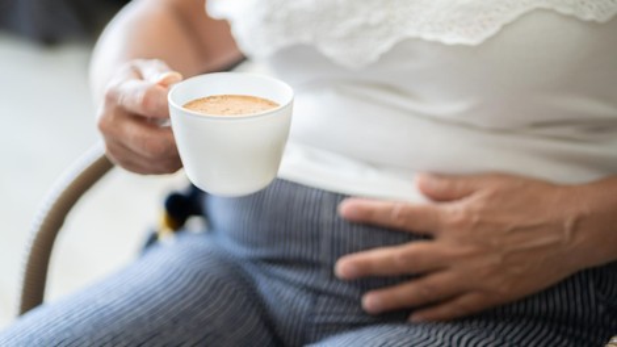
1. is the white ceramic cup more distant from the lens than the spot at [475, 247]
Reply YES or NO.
NO
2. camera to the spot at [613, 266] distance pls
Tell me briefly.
Approximately 32.2 inches.
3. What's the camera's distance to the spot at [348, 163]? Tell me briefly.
About 33.0 inches.
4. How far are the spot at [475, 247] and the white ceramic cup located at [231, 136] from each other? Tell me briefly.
approx 10.1 inches
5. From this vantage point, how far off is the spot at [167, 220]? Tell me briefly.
37.5 inches, roughly.
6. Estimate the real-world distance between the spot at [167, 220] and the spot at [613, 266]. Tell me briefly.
Looks like 16.0 inches.
